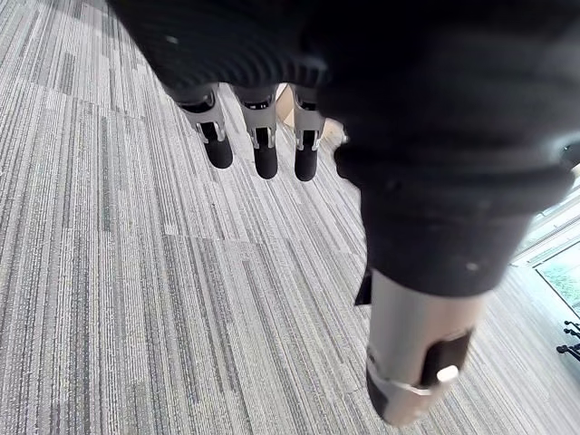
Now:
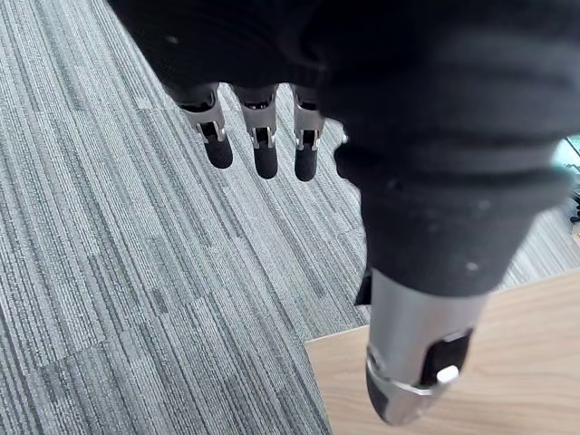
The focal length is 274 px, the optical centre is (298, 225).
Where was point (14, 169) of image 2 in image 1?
[15, 286]
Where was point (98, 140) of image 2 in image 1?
[114, 263]
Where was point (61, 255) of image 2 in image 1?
[22, 401]
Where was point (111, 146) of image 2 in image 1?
[125, 269]
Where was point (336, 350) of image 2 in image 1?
out of view
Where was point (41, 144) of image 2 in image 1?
[55, 262]
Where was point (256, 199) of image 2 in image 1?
[259, 341]
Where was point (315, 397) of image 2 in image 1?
out of view
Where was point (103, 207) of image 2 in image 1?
[92, 340]
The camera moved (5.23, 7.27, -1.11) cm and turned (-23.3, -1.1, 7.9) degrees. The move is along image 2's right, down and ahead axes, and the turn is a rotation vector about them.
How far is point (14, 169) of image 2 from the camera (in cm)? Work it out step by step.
Same point in image 1: (15, 286)
Lens distortion: small
Corrected for the turn = (15, 286) rotated by (23.3, 1.1, -7.9) degrees = (38, 210)
Shift in y = 210 - 169 = 41 px
Pixels from centre = 210 - 225 = -15 px
Depth = (focal length · move down - pixels from centre · move ahead) / shift = (274 · 7.27 - (-15) · (-1.11)) / 41 = (1991.98 - 16.65) / 41 = 1975.33 / 41 = 48.2 cm
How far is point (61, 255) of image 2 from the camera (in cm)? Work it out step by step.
Same point in image 1: (22, 401)
Lens distortion: too large to triangulate
Depth by eye ≈ 45.7 cm
